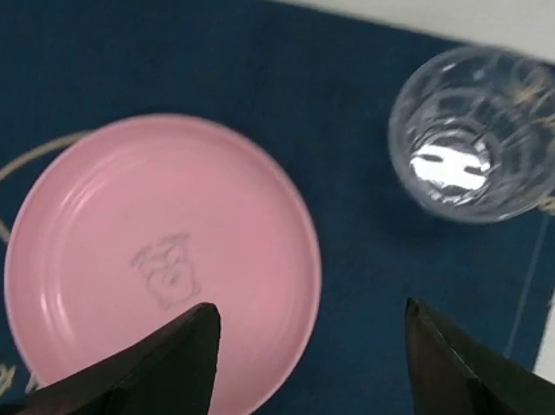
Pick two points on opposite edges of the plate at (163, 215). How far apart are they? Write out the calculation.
Real size ≈ 19.8 cm
Edges: (16, 219), (317, 312)
Size in the image = √((317 − 16)² + (312 − 219)²) = 315 px
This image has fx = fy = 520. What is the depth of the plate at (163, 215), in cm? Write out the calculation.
Depth = focal length × real size ÷ size in the image = 520 × 19.8 ÷ 315 = 32.7 cm
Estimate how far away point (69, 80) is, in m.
0.34
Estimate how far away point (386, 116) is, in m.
0.33
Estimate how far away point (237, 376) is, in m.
0.33
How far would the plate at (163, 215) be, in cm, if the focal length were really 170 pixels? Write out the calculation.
Depth = focal length × real size ÷ size in the image = 170 × 19.8 ÷ 315 = 10.7 cm
